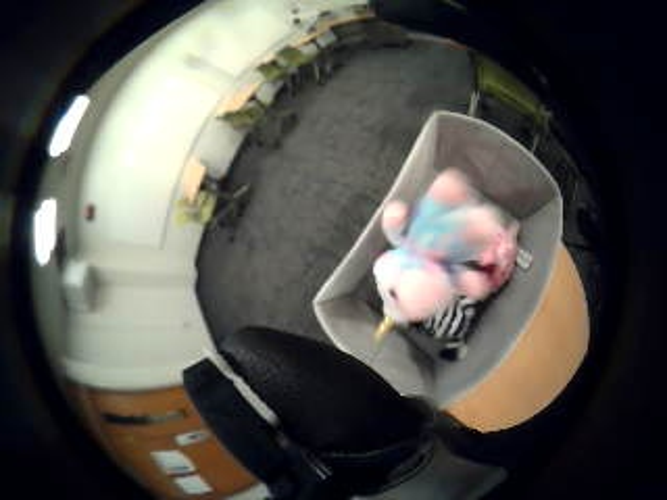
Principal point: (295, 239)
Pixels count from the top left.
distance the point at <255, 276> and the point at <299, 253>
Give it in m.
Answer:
Approx. 0.6m.
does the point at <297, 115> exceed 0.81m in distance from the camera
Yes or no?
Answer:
Yes.
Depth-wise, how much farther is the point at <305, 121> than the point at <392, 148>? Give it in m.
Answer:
Approx. 0.5m.
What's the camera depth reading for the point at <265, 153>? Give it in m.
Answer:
Approx. 1.8m.
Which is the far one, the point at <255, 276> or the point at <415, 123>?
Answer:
The point at <255, 276>.
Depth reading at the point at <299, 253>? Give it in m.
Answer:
Approx. 1.3m.
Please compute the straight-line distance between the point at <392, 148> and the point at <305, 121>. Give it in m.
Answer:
Approx. 1.0m.
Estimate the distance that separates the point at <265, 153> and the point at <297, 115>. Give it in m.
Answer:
Approx. 0.6m.
